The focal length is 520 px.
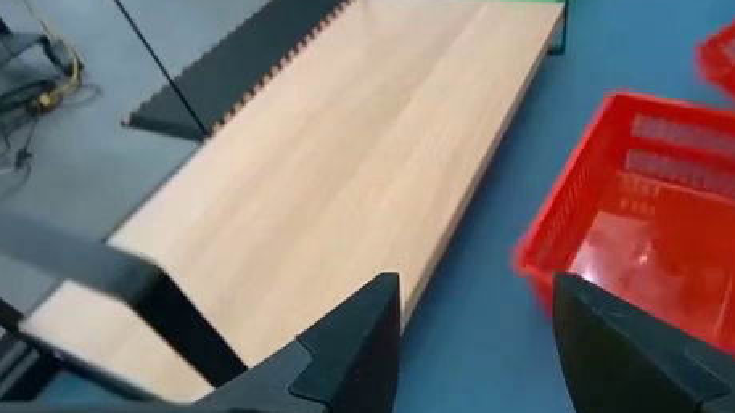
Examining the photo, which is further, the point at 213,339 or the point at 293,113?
the point at 293,113

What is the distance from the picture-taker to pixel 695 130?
0.31m

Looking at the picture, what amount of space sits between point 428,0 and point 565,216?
283 mm

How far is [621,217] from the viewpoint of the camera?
0.32 m

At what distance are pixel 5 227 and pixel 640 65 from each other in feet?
1.51

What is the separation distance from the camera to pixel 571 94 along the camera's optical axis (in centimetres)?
42.3

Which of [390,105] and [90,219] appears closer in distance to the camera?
[390,105]

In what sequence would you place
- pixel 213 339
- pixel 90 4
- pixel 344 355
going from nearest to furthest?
1. pixel 344 355
2. pixel 213 339
3. pixel 90 4

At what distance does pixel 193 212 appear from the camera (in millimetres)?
338

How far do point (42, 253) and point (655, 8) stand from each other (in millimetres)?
553

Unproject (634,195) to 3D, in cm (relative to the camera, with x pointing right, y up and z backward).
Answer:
(17.8, 0.8, -33.0)

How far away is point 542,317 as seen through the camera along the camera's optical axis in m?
0.29

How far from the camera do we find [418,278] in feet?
0.88

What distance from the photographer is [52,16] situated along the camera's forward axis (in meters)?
3.41

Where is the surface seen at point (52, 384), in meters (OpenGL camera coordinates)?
(-0.185, -0.106, -0.328)

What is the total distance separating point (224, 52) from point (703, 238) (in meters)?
2.68

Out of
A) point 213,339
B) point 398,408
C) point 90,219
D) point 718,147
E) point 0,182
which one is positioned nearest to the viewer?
point 213,339

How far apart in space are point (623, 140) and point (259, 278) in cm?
24.7

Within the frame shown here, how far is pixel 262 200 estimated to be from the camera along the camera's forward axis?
0.33 metres

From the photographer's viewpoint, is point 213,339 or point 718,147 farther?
point 718,147

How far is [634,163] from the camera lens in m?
0.34

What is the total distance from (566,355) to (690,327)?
21.9 cm

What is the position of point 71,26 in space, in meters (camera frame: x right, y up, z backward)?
(-1.740, 1.067, -3.289)
